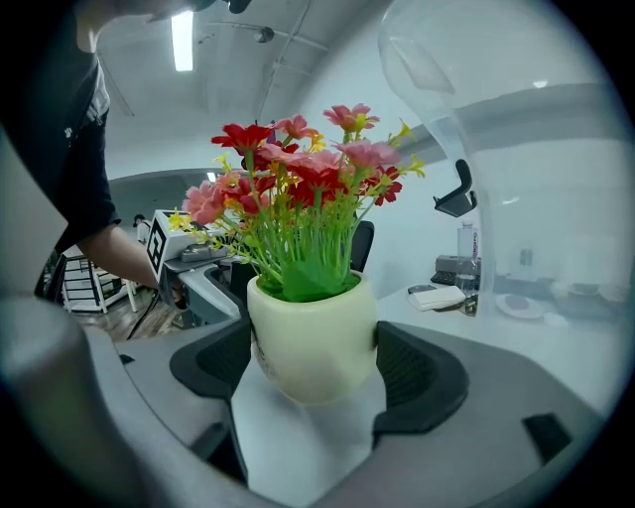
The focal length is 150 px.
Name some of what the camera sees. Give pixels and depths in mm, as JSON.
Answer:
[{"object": "cream pot", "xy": [313, 332], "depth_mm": 74}]

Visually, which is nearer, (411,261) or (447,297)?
(447,297)

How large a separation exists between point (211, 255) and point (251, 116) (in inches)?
125.92

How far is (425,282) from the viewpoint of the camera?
1.677 feet

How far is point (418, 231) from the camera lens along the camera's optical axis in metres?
0.780

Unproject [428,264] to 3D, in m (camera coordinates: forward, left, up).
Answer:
(0.740, -0.662, -0.078)

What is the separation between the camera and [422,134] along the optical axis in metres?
0.587

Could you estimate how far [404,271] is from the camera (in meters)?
0.889

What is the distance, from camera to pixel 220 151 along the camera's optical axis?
76.90 inches

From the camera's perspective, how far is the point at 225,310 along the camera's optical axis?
4.06 inches

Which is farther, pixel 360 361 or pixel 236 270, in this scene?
pixel 236 270

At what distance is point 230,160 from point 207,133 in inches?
25.64

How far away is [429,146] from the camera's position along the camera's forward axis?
0.618 meters

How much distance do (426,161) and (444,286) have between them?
2.294 ft

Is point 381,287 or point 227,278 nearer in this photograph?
point 227,278

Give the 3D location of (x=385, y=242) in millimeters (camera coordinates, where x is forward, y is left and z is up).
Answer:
(1009, -515, 60)

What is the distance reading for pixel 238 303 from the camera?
114mm

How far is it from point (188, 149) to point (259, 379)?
305.5cm
